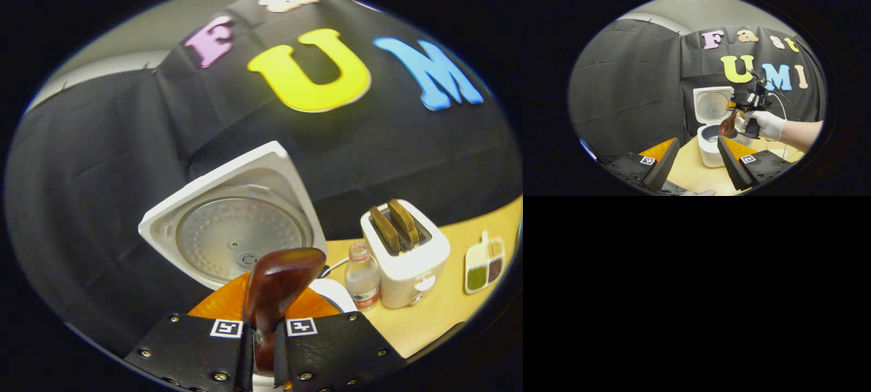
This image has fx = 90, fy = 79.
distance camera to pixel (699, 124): 108.6cm.
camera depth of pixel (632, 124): 54.3cm.
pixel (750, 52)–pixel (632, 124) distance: 138.2cm.
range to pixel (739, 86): 81.2cm.
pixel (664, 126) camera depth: 82.0cm.
